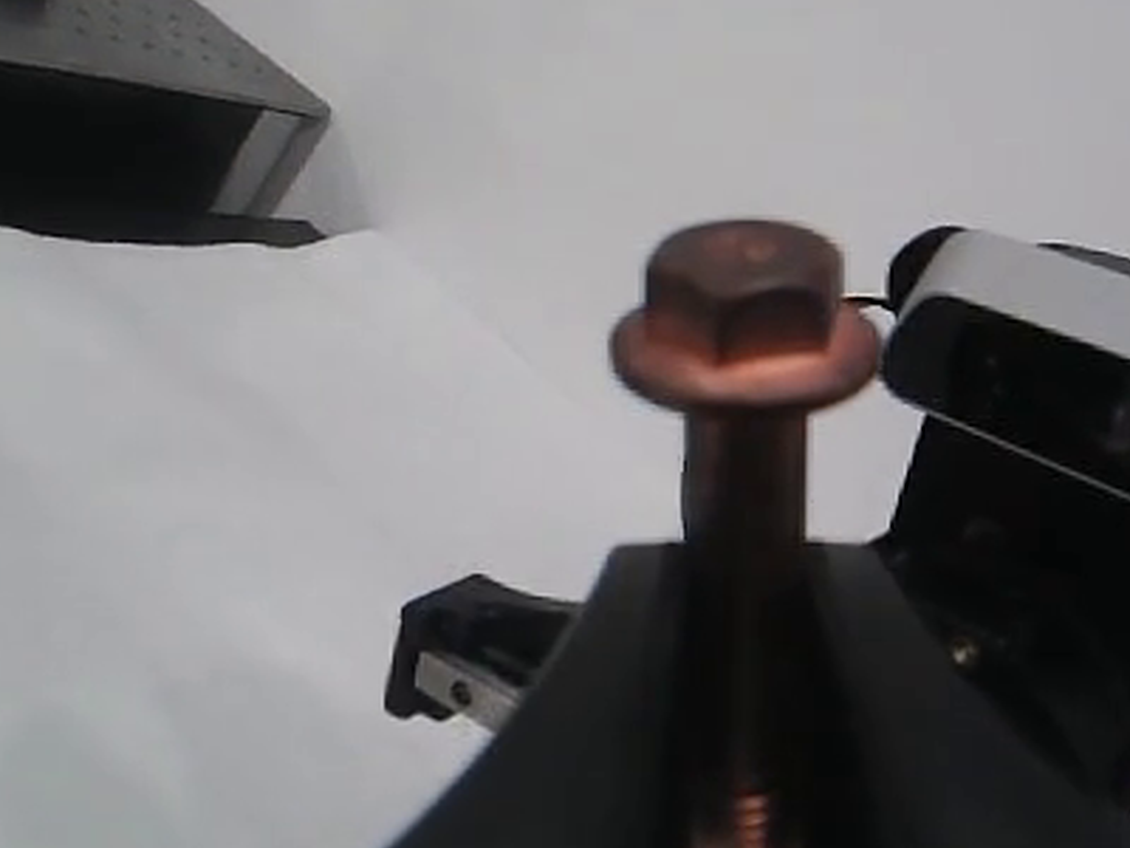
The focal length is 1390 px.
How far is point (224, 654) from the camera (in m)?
0.442
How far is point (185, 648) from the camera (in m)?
0.434
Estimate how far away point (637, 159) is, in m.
0.788
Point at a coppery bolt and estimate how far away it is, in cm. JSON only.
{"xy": [738, 289], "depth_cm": 9.5}
